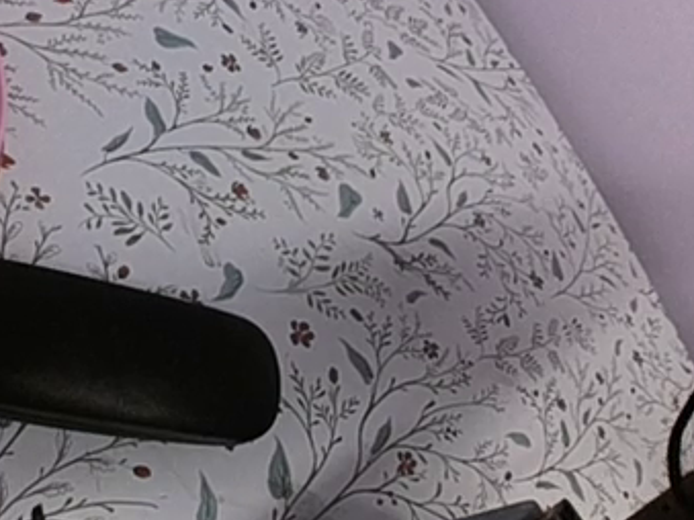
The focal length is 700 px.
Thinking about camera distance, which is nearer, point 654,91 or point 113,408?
point 113,408

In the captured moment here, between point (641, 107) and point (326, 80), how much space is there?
46.3 centimetres

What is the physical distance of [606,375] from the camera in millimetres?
591

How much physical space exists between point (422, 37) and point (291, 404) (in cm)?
46.0

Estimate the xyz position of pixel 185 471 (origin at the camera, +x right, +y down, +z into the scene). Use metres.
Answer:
(-0.072, 0.095, 0.298)

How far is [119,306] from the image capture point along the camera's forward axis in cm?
27.8

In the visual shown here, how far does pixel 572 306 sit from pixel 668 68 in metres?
0.362

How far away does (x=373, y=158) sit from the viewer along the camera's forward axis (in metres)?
0.518

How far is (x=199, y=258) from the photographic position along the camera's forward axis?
36.5 cm

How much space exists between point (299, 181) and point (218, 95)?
7.8 cm

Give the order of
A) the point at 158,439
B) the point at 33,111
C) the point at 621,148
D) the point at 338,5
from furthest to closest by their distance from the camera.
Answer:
the point at 621,148
the point at 338,5
the point at 33,111
the point at 158,439

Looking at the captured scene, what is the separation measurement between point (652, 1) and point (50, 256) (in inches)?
29.61

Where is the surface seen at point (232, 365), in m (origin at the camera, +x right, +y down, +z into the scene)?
(-0.051, 0.047, 0.305)

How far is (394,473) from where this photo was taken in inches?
14.86

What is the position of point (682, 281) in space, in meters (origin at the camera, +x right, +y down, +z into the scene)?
(0.411, 0.030, 0.791)

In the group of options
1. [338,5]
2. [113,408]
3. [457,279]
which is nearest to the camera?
[113,408]

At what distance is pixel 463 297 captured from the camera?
0.504 m

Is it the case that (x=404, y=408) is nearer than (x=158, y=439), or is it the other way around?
(x=158, y=439)

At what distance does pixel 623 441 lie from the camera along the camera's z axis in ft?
1.828

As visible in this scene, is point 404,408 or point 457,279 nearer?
point 404,408

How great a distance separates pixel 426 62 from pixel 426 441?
1.296 feet

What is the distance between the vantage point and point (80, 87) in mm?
365

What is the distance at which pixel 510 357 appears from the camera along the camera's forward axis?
50.6 cm
